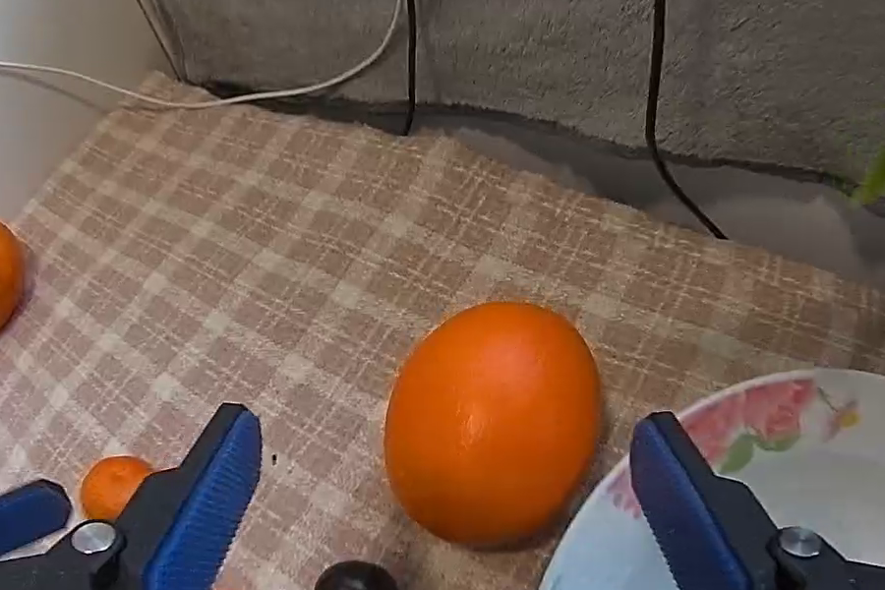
> How far off is the large orange located at x=494, y=408 from whoever took this picture?
Approximately 0.158 m.
> Find the true width of the large orange located at x=494, y=408.
I'd say 0.061 m.
